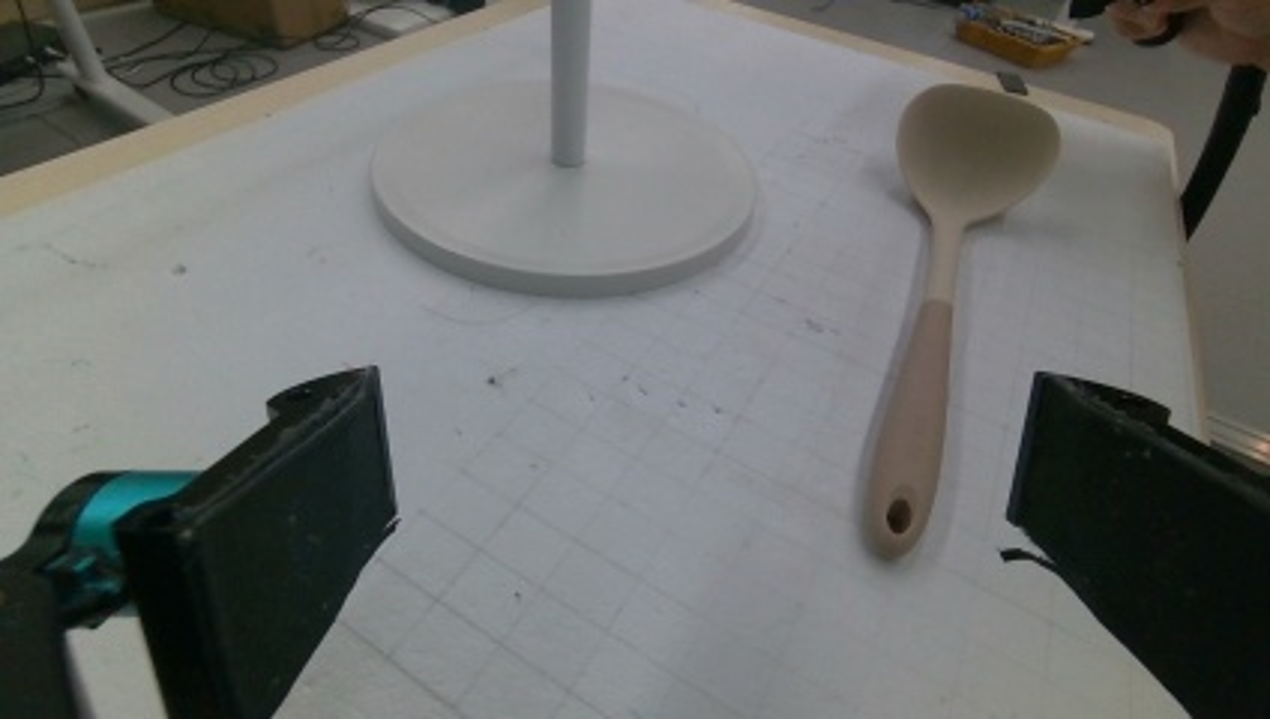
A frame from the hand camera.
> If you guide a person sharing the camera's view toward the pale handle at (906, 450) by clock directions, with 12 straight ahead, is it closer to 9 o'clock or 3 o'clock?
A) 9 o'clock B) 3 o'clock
B) 3 o'clock
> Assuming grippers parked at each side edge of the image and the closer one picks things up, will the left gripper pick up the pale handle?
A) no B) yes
A) no
